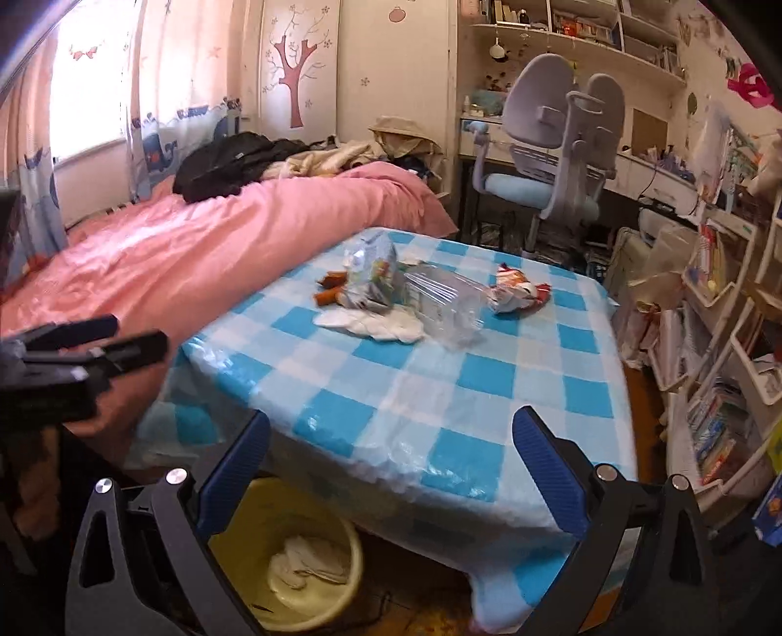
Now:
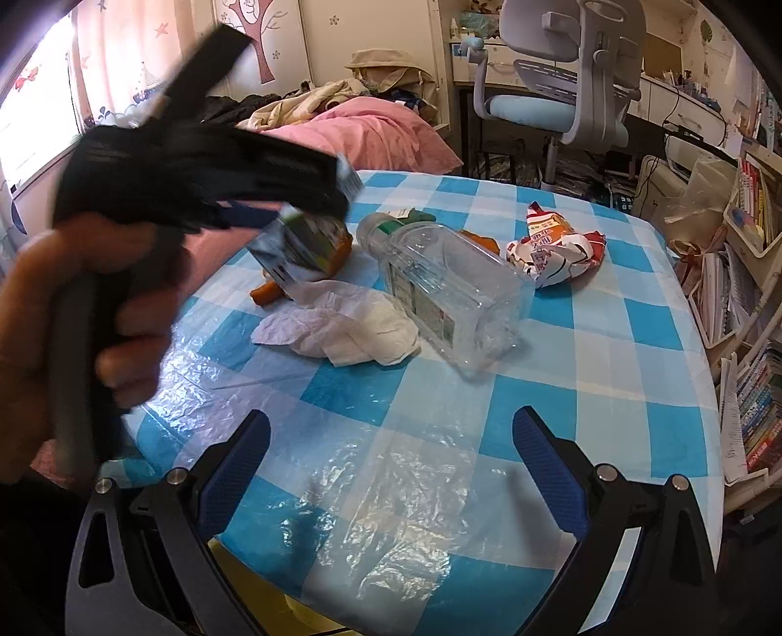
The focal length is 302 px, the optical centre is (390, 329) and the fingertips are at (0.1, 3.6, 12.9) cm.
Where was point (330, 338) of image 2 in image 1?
[370, 325]
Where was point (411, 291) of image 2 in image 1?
[419, 299]
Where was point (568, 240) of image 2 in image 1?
[520, 285]
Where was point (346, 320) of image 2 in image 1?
[380, 317]
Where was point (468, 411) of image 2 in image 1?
[449, 365]
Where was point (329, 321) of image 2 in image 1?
[369, 317]
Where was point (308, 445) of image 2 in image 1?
[356, 375]
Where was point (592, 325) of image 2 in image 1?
[531, 335]
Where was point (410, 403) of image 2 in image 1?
[417, 361]
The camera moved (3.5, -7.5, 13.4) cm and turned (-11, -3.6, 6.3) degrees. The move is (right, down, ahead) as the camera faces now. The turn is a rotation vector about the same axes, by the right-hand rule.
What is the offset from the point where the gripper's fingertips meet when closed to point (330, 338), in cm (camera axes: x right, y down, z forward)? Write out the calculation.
Same point in image 1: (370, 325)
Lens distortion: small
Without the rotation = (370, 325) rotated by (11, 3.6, -6.3) degrees = (385, 268)
Shift in y = 268 - 338 = -70 px
Pixels from centre = 268 - 329 = -61 px
Depth = (focal length × move down - pixels from centre × move ahead) / shift = (302 × (-7.5) - (-61) × 13.4) / (-70) = (-2265 - (-817.4)) / (-70) = -1447.6 / (-70) = 20.7 cm
Right of the camera = (x - centre x) × depth / focal length = (330 - 390) × 20.7 / 302 = -4.1 cm
Down from the camera = (y - centre y) × depth / focal length = (338 - 329) × 20.7 / 302 = 0.6 cm
From the fingertips = (right, down, depth) - fingertips = (-4.1, 0.6, 20.7) - (0.1, 3.6, 12.9) = (-4.2, -3.0, 7.8) cm
Between the fingers? no
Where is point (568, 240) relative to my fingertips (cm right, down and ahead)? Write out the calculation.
Same point in image 1: (520, 285)
Lens distortion: too large to triangulate
Estimated depth ≈ 22.7 cm
Right of the camera ≈ 15.9 cm
Down from the camera ≈ -7.9 cm
From the fingertips = (right, down, depth) - fingertips = (15.9, -7.9, 22.7) - (0.1, 3.6, 12.9) = (15.8, -11.5, 9.8) cm
Between the fingers? no
